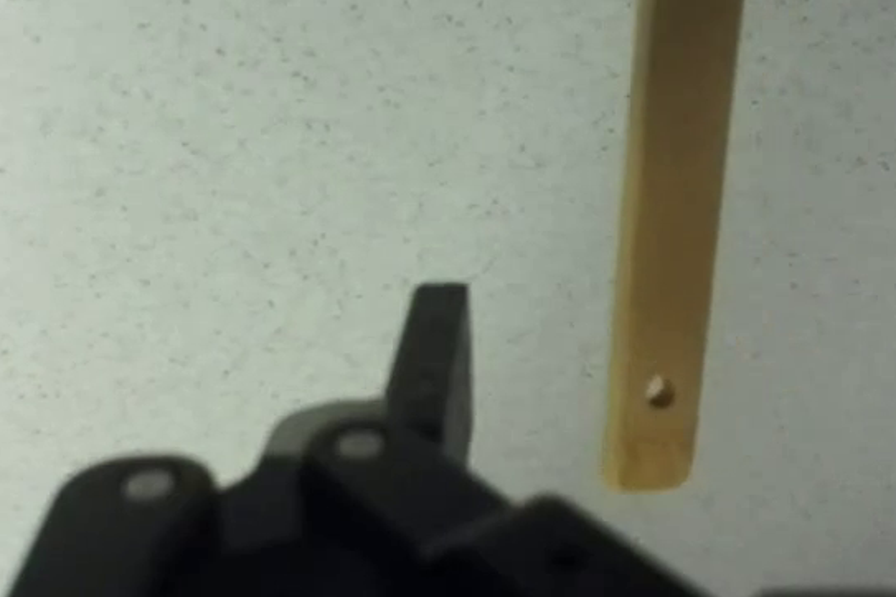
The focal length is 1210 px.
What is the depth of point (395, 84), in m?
0.336
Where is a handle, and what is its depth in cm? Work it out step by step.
Position in the image: (693, 51)
Opposite edges: (636, 25), (740, 35)
Size in the image = √((740 − 636)² + (35 − 25)²) = 104 px
Real size ≈ 1.4 cm
Depth = focal length × real size ÷ size in the image = 1210 × 1.4 ÷ 104 = 16.3 cm
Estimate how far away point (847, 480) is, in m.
0.498
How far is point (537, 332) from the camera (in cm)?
41.2
